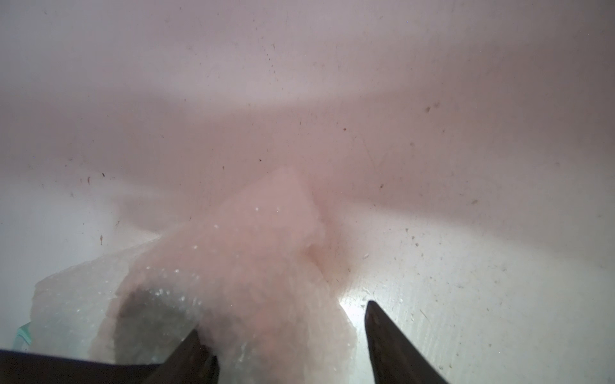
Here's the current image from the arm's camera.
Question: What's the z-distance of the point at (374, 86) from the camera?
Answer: 15.2 cm

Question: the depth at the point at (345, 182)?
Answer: 16.2 cm

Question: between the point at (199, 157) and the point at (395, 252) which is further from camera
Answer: The point at (199, 157)

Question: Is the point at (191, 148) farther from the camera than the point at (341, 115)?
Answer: Yes

